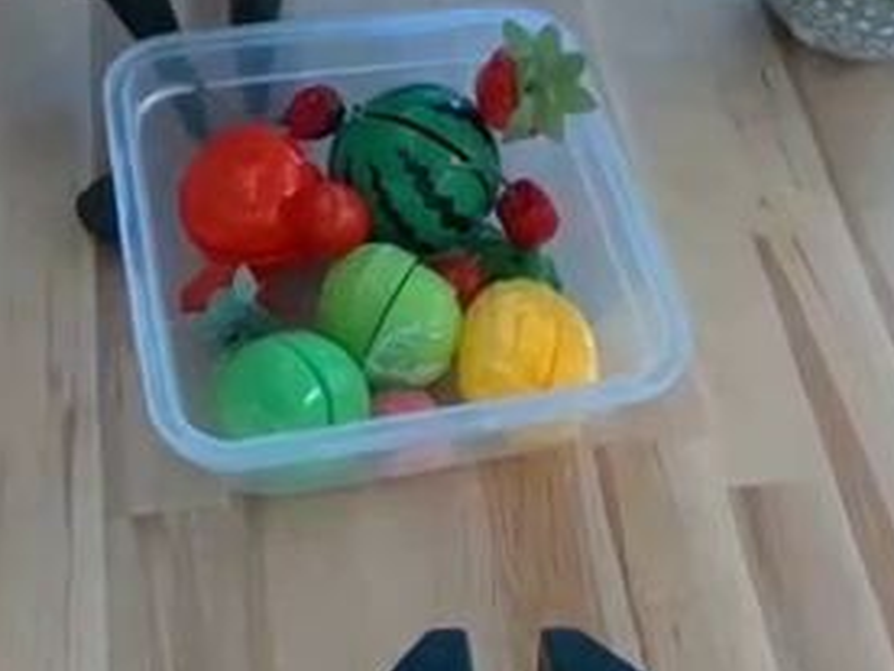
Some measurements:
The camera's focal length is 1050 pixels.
gripper opening for the striped dark green ball: 6.5 centimeters
depth to the striped dark green ball: 38.0 centimeters
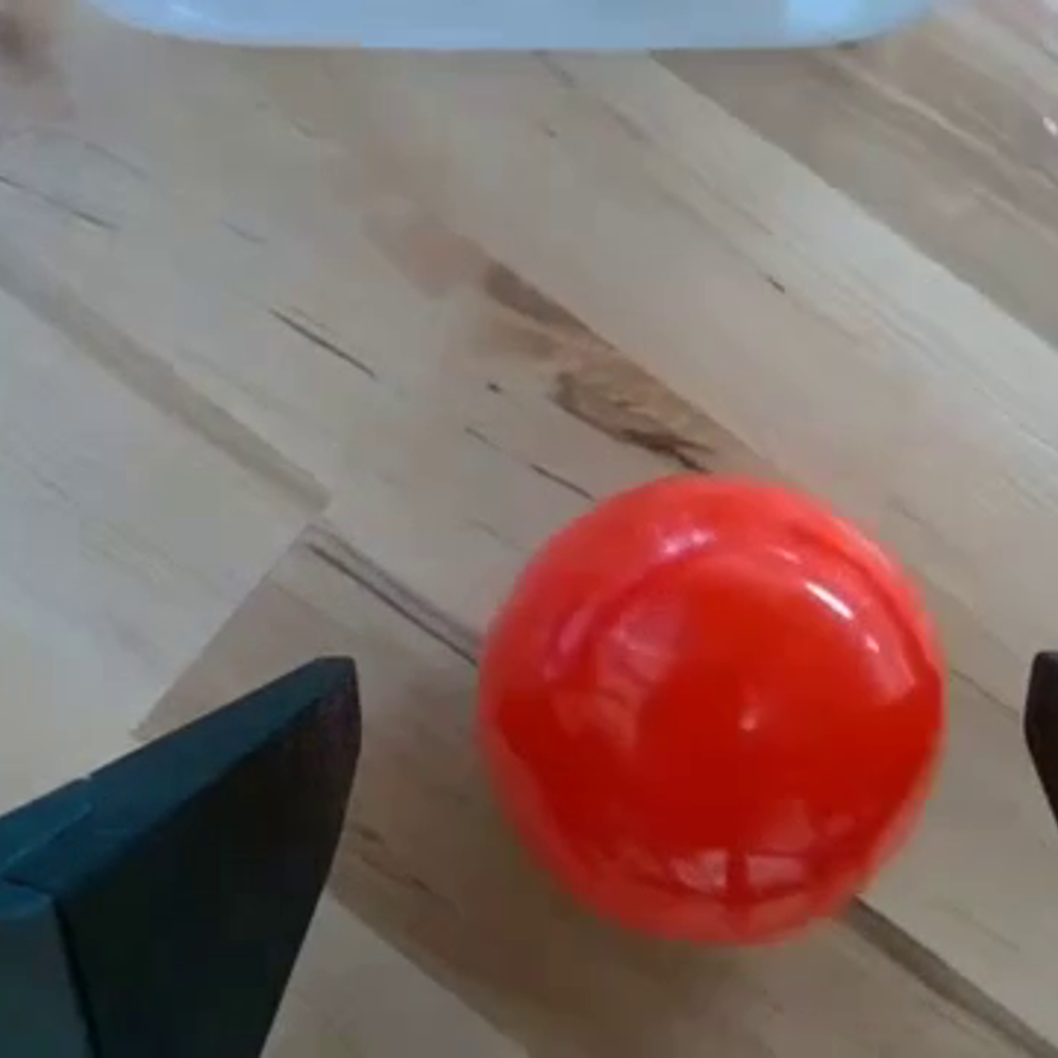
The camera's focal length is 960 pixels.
gripper opening for the red ball: 5.1 centimeters
depth to the red ball: 9.6 centimeters
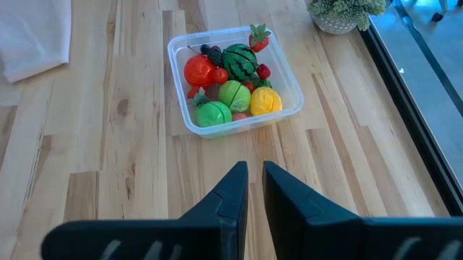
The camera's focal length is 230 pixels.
gripper opening for the produce: 5.4 centimeters
depth to the produce: 37.8 centimeters
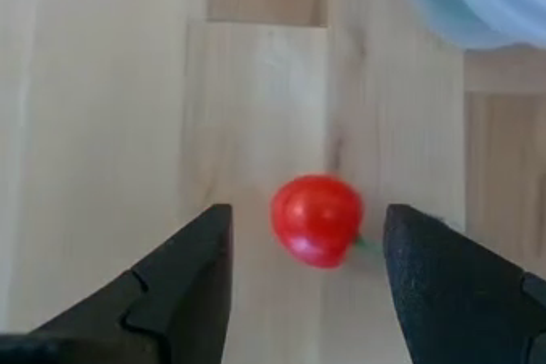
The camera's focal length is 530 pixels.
gripper opening for the small round red toy tomato: 2.4 centimeters
depth to the small round red toy tomato: 13.4 centimeters
